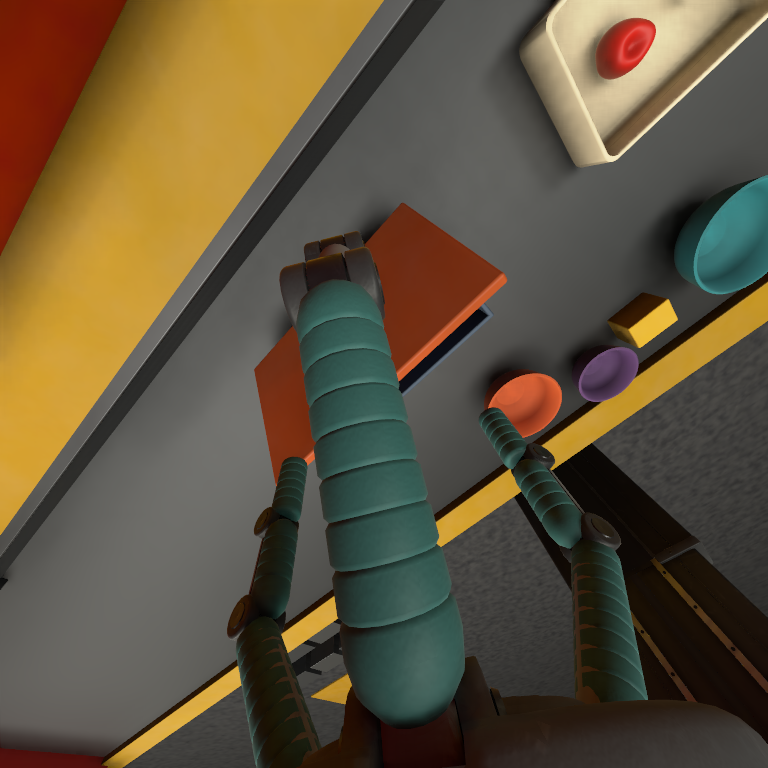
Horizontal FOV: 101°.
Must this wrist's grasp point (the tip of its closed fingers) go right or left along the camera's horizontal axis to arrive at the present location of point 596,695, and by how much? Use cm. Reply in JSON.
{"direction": "right", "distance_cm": 5.4}

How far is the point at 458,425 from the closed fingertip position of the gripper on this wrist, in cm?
29.8

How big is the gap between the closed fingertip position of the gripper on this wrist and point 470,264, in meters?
0.092

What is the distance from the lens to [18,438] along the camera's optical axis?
269 millimetres

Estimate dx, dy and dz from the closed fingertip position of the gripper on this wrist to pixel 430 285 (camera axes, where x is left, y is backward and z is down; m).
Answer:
(-0.032, -0.021, -0.067)

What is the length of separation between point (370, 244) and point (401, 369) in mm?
126

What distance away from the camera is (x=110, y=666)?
2.103ft

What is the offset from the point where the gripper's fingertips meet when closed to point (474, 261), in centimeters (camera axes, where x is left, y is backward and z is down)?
(-5.5, -0.6, -7.6)

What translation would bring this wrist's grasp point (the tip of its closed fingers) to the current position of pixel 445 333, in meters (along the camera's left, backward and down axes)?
(-0.038, -0.005, -0.034)

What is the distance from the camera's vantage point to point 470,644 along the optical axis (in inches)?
104.14

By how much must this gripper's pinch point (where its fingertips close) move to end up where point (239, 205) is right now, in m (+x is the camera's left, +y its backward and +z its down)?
(0.093, -0.032, -0.124)

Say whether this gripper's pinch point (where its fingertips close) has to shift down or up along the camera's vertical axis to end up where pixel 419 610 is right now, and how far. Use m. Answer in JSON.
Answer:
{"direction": "down", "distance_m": 0.021}

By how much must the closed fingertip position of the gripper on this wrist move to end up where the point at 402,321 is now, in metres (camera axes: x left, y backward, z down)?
(-0.015, -0.025, -0.045)

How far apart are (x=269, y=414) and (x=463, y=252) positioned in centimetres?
18.8

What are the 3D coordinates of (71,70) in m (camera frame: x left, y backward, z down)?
(0.160, -0.161, -0.161)

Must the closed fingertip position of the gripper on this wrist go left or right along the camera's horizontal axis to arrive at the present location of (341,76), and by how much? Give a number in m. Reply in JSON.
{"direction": "left", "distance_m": 0.022}

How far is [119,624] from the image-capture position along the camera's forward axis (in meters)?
0.577

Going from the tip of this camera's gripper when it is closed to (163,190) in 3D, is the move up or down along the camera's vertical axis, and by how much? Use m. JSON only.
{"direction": "up", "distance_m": 0.129}

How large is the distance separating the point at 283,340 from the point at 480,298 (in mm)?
184

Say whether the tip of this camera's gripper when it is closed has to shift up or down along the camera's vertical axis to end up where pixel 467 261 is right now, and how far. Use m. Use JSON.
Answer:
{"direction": "up", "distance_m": 0.078}
